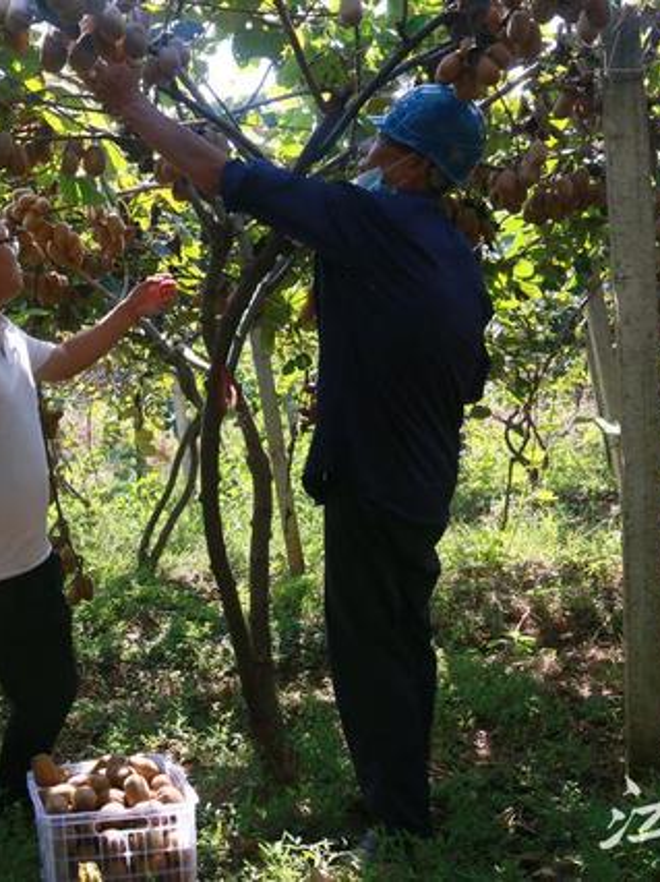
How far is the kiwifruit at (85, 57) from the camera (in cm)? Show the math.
Opposite edges: (84, 34), (84, 74)
Actual size ≈ 7.2 cm
Size in pixels = 74 - 34 = 40 px
Focal length ≈ 1170 px
Distance = focal length × actual size / size in pixels = 1170 × 7.2 / 40 = 210.6 cm
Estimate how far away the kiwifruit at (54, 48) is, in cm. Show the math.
Opposite edges: (56, 29), (52, 72)
Actual size ≈ 8.0 cm
Size in pixels = √((56 - 52)² + (72 - 29)²) = 43 px
Distance = focal length × actual size / size in pixels = 1170 × 8.0 / 43 = 217.7 cm
